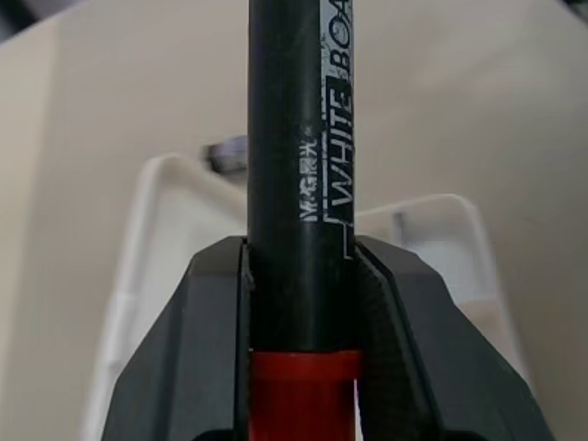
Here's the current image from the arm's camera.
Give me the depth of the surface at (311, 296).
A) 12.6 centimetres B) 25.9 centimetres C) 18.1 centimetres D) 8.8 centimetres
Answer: D)
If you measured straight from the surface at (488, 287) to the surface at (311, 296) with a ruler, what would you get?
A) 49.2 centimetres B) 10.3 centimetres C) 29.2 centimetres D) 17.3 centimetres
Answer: D)
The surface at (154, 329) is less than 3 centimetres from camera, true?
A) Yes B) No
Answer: B)
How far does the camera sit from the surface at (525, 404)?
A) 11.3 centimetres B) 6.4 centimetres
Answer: B)
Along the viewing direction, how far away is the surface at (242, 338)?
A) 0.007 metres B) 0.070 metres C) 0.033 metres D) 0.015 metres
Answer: B)
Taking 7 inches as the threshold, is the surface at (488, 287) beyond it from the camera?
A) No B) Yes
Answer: B)
